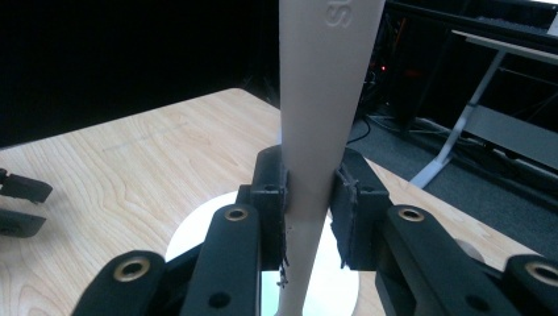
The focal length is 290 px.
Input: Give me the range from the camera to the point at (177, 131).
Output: 51.3 centimetres
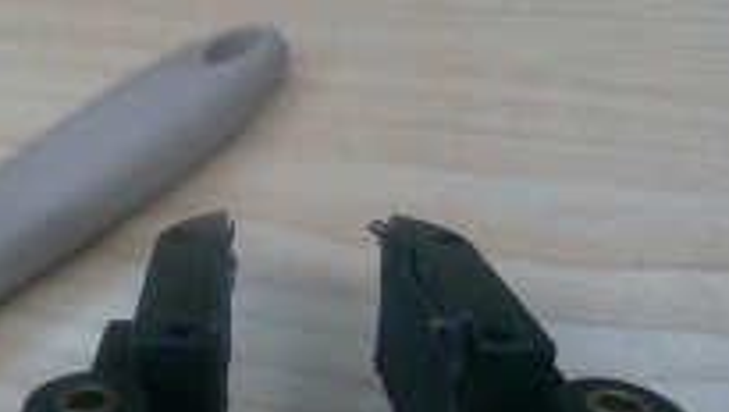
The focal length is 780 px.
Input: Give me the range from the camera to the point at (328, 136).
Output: 16.6 centimetres
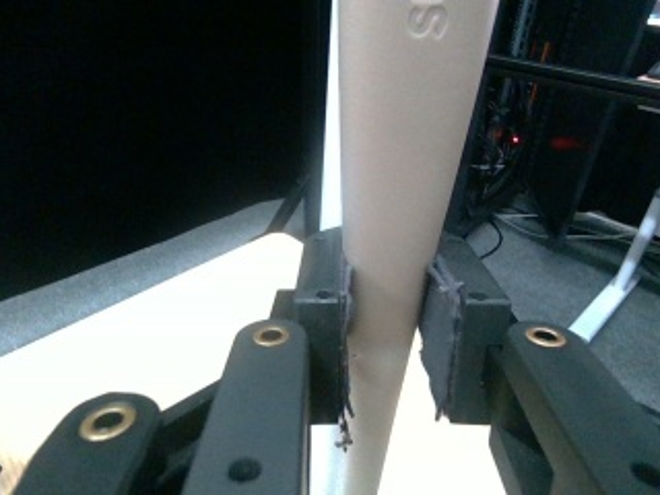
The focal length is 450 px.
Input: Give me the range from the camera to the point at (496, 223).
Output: 189.6 centimetres
